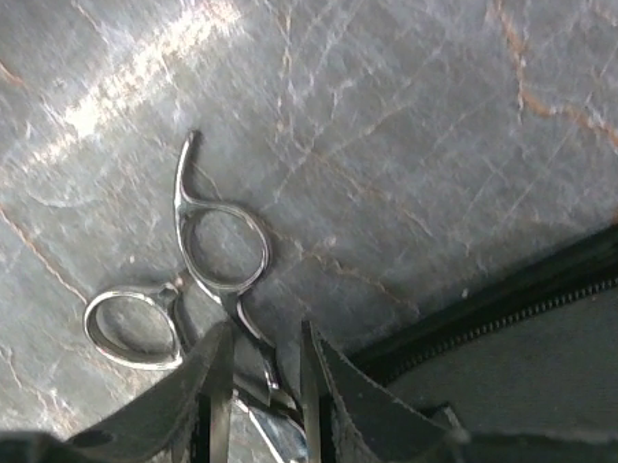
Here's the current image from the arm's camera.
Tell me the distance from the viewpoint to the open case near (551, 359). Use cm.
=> roughly 14.6 cm
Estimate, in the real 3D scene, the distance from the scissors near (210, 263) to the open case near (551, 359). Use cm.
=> roughly 9.6 cm
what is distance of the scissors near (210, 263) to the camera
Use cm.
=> roughly 14.6 cm
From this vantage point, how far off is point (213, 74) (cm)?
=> roughly 13.5 cm
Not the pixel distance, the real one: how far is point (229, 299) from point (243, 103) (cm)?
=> roughly 5.3 cm
